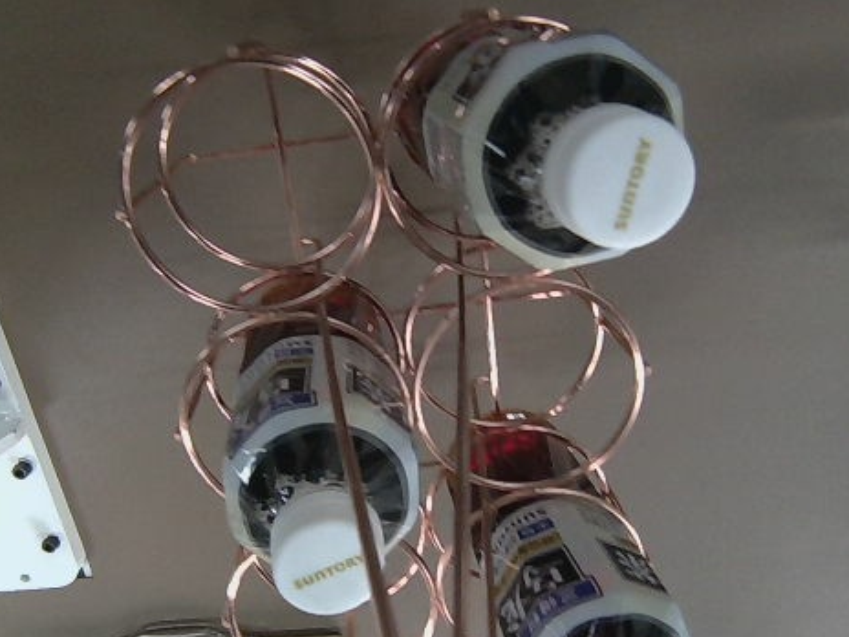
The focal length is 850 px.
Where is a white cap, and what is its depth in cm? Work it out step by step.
Position in the image: (617, 163)
Endpoints: (552, 143), (685, 209)
Span in the image = sqrt((685 - 552)^2 + (209 - 143)^2) = 148 px
Real span: about 3.8 cm
Depth = focal length * real span / span in the image = 850 * 3.8 / 148 = 21.8 cm
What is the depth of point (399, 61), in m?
0.432
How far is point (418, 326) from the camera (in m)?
0.499
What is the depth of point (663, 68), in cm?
43.0
